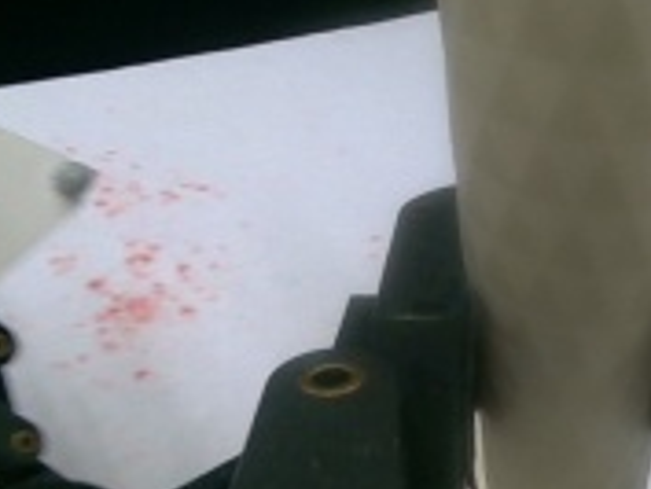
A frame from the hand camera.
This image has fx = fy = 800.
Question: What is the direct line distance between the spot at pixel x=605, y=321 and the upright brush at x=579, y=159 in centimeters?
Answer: 2.0 cm.

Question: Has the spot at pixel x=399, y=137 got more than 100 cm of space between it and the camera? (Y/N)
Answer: N.

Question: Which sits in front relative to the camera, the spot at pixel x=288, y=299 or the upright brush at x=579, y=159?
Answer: The upright brush at x=579, y=159.

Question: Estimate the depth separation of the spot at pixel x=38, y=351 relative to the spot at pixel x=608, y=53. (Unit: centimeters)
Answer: 22.4 cm.

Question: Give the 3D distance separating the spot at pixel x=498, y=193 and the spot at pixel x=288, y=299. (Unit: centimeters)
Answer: 23.6 cm.

